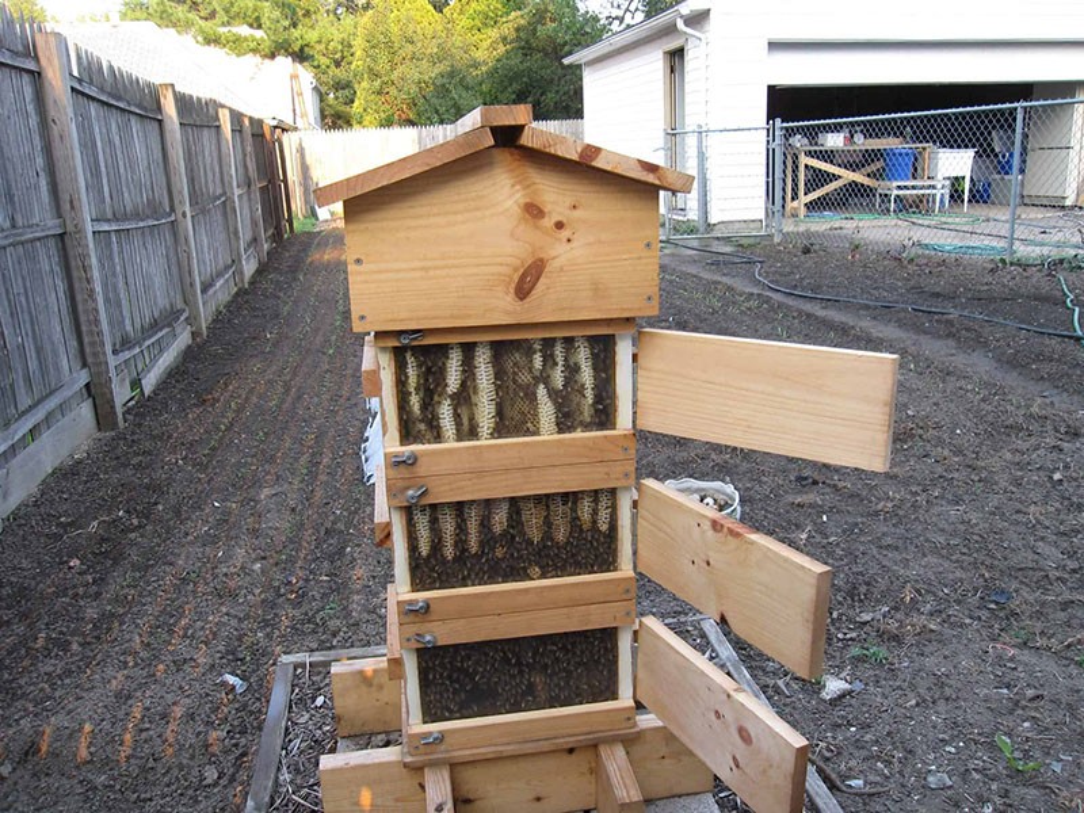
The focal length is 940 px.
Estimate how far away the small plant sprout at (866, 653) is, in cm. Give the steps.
Edges: (851, 651), (888, 659)
Real size ≈ 13.4 cm
Size in the image = √((888 − 851)² + (659 − 651)²) = 38 px
Distance = focal length × real size / size in the image = 940 × 13.4 / 38 = 331.5 cm
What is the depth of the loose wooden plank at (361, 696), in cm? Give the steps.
Edges: (365, 658), (365, 735)
Real size ≈ 22.4 cm
Size in the image = 735 − 658 = 77 px
Distance = focal length × real size / size in the image = 940 × 22.4 / 77 = 273.5 cm
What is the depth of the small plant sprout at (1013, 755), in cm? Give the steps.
Edges: (995, 735), (1039, 769)
Real size ≈ 16.0 cm
Size in the image = √((1039 − 995)² + (769 − 735)²) = 56 px
Distance = focal length × real size / size in the image = 940 × 16.0 / 56 = 268.6 cm
